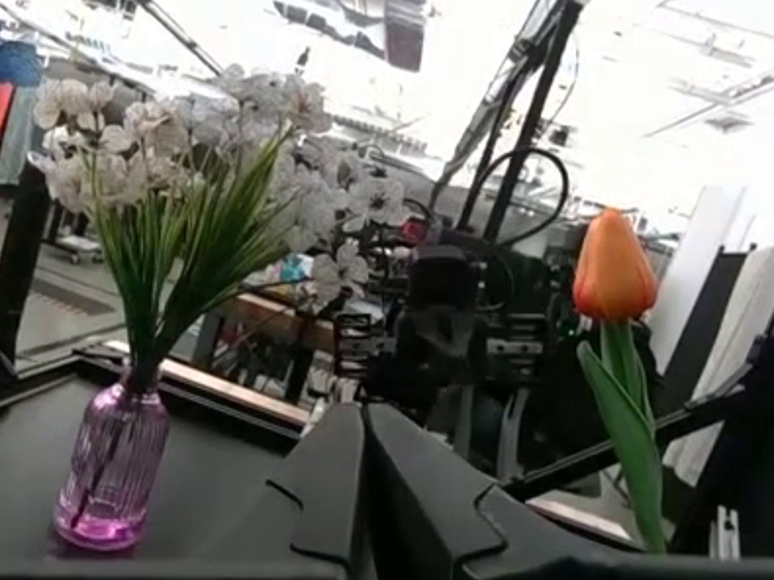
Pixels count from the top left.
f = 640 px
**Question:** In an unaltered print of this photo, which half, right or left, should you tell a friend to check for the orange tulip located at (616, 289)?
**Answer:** right

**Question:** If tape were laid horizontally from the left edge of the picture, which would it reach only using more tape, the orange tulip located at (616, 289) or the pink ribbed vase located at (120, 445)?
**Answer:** the orange tulip

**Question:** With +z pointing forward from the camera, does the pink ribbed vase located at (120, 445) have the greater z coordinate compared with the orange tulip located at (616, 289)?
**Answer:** yes

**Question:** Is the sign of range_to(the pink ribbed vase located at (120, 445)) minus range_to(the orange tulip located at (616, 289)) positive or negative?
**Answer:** positive

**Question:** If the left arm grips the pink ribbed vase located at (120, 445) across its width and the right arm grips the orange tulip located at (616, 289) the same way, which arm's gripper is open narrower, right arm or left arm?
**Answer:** right arm

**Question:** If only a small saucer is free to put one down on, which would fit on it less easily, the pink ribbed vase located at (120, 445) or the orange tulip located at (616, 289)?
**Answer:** the pink ribbed vase

